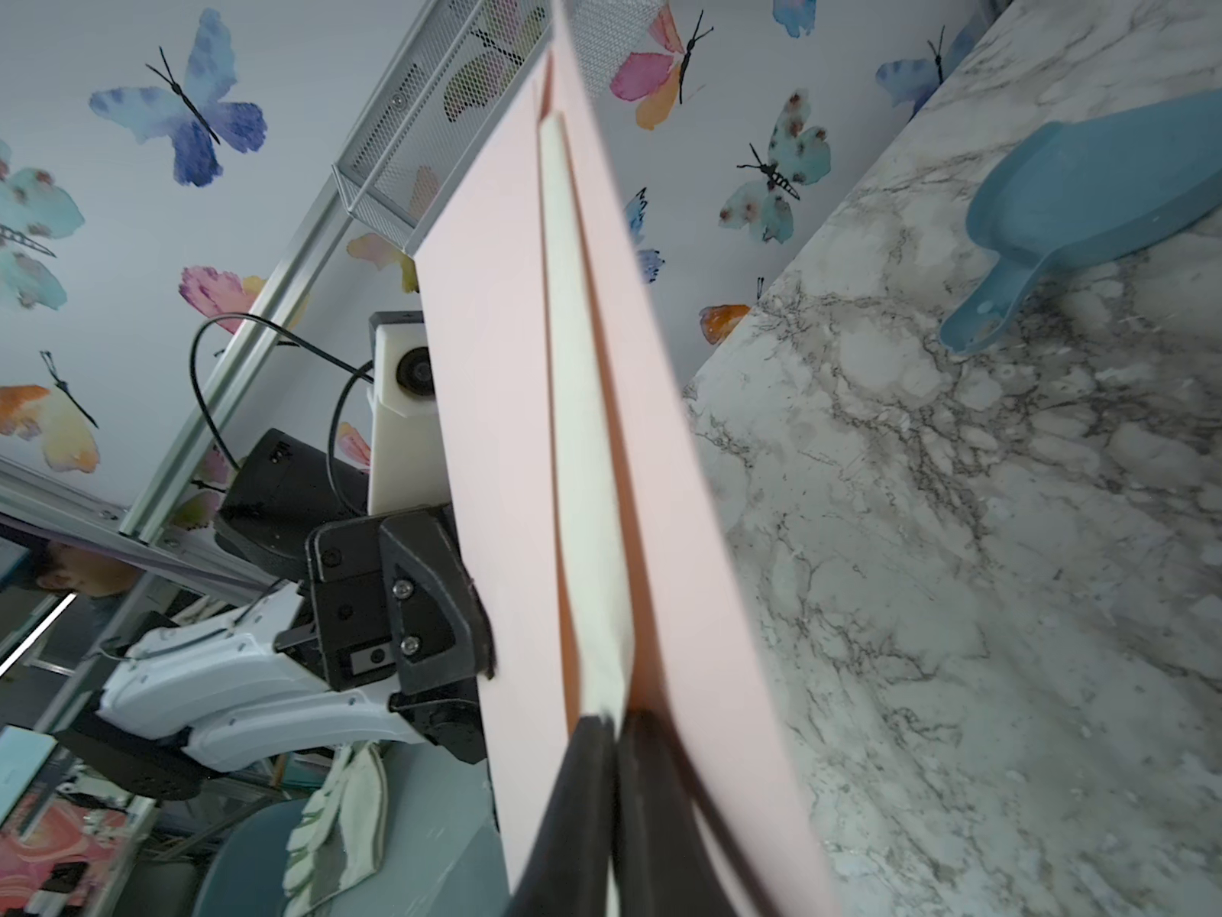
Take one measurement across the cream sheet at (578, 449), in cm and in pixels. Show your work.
Real size ≈ 9.5 cm
Edges: (538, 130), (615, 736)
Apparent size = √((615 − 538)² + (736 − 130)²) = 611 px
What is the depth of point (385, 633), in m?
0.195
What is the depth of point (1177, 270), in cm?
27.4
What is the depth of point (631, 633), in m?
0.080
